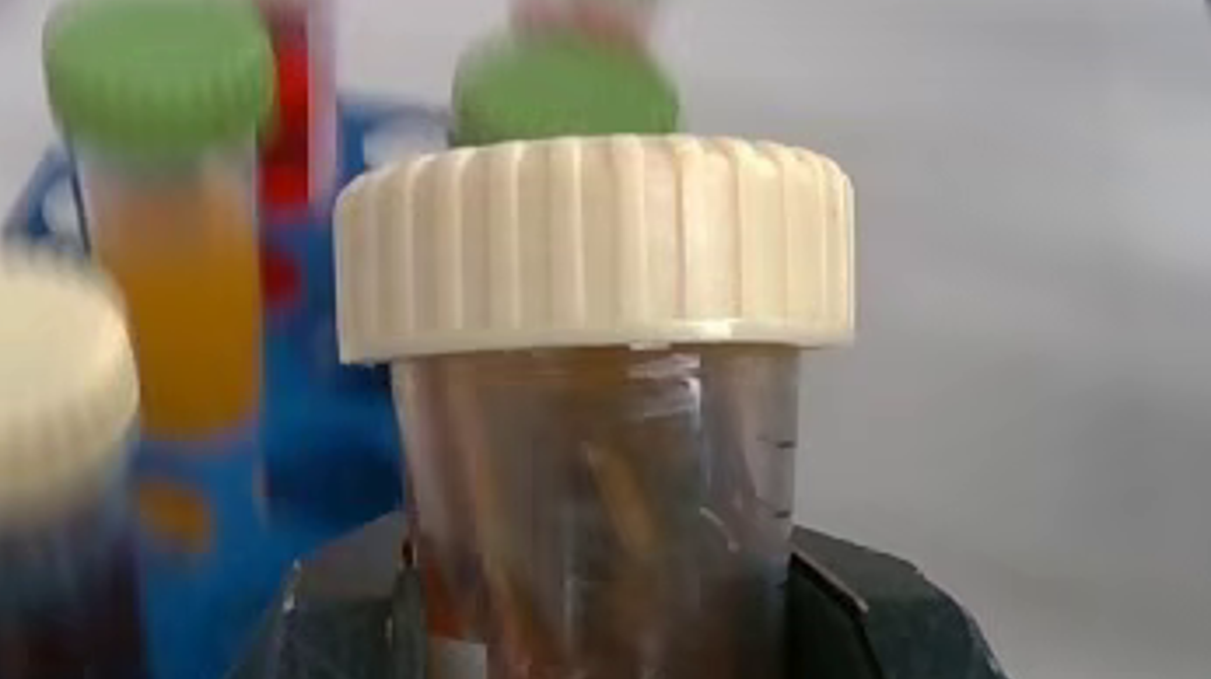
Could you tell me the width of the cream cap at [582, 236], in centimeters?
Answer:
Just about 1.1 cm.
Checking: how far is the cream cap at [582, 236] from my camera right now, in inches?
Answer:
Depth: 2.9 in.
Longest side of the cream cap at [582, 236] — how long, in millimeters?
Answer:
I'd guess 30 mm.
